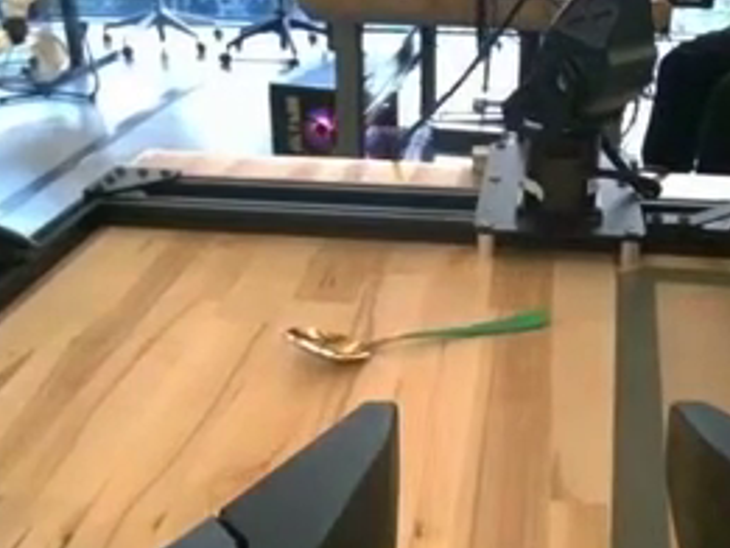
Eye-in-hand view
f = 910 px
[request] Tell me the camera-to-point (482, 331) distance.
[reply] 578 mm
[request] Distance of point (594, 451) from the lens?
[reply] 459 mm
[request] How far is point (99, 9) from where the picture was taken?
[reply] 4504 mm
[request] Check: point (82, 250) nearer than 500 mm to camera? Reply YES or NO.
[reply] NO
